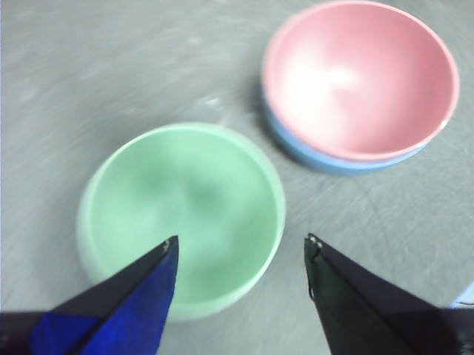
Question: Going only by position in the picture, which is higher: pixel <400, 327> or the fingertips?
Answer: The fingertips.

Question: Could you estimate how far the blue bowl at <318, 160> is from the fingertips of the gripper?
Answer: 7.2 inches.

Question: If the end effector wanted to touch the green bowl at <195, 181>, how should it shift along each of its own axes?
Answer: Left: 1.8 inches, down: 1.8 inches, forward: 7.6 inches.

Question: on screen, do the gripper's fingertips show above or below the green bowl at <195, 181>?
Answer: Below.

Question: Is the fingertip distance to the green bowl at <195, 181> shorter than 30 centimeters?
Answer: Yep.

